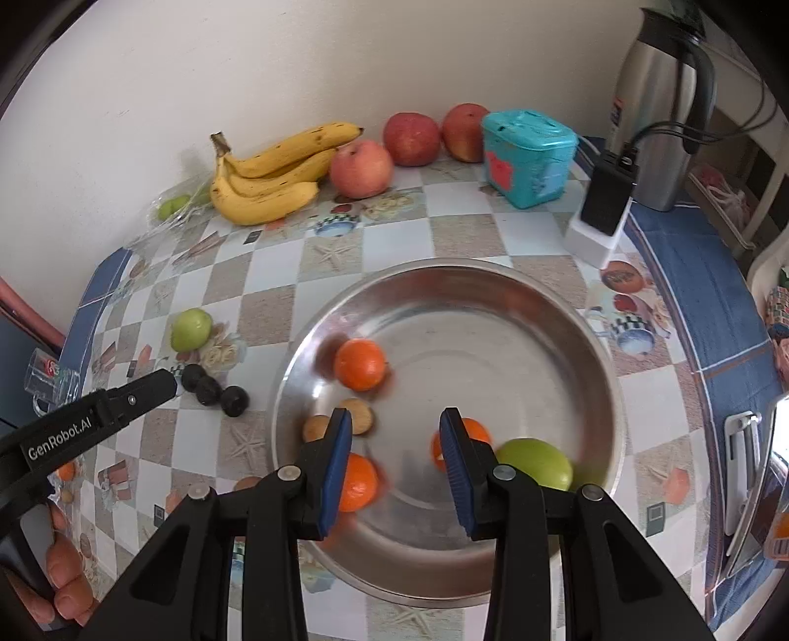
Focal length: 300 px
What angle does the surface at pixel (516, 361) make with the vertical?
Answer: 85 deg
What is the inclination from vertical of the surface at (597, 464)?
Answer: 27 deg
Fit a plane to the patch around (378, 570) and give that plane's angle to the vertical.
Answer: 28 deg
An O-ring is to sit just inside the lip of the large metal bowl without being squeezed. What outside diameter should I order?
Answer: 22.2 centimeters
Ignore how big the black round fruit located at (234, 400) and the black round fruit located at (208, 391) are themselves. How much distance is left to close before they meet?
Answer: 1.3 centimeters
